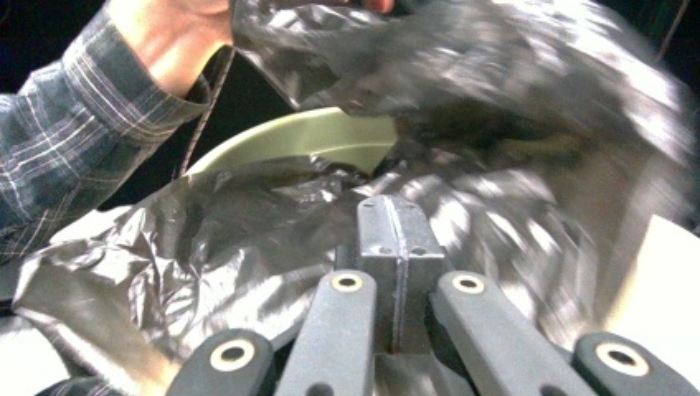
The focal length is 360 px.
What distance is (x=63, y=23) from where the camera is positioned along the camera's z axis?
0.911 m

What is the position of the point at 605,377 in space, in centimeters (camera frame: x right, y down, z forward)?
(3.7, 2.6, 5.2)

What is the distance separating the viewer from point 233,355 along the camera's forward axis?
58 mm

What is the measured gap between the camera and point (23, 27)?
894 millimetres

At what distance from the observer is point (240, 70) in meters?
1.029

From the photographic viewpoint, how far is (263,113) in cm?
112.1

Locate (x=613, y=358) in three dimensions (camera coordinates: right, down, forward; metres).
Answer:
(0.041, 0.025, 0.055)

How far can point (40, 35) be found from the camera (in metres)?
0.913

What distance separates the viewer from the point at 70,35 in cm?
92.8

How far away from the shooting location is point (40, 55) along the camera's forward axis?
93.5cm

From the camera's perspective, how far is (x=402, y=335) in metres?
0.084

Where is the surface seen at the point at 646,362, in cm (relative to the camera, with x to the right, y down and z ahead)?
(4.5, 2.5, 5.4)
